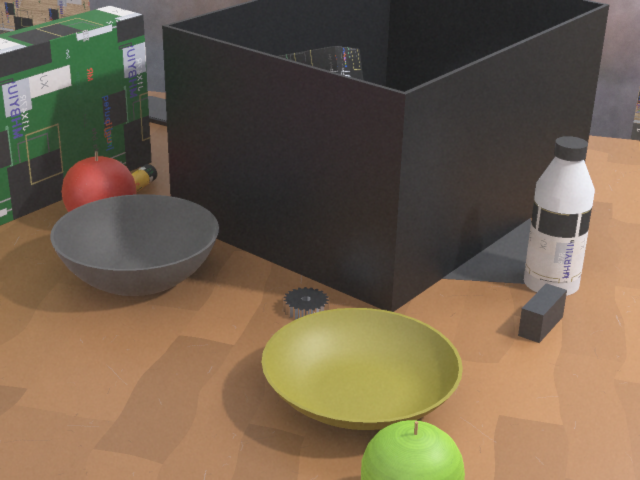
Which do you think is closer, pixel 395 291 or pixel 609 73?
pixel 395 291

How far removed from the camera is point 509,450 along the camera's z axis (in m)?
0.816

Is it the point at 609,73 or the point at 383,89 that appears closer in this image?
the point at 383,89

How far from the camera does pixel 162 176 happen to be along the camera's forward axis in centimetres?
125.8

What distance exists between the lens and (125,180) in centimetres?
111.1

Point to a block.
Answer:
(542, 313)

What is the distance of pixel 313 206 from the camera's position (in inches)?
39.67

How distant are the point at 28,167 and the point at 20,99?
79mm

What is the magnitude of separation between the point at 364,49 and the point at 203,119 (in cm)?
34.8

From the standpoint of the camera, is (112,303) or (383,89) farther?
(112,303)

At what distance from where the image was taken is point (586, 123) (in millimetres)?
1222

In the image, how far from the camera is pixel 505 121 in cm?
105.4

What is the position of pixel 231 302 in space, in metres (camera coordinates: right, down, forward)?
(-0.085, 0.060, 1.003)

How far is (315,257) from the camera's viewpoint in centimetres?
103.1

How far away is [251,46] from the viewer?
116.4cm

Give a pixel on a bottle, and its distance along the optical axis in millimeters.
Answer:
[560, 219], 988 millimeters

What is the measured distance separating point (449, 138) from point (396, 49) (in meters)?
0.427

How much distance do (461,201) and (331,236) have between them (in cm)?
13.7

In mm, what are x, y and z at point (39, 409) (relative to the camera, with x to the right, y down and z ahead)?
(-229, 138, 848)
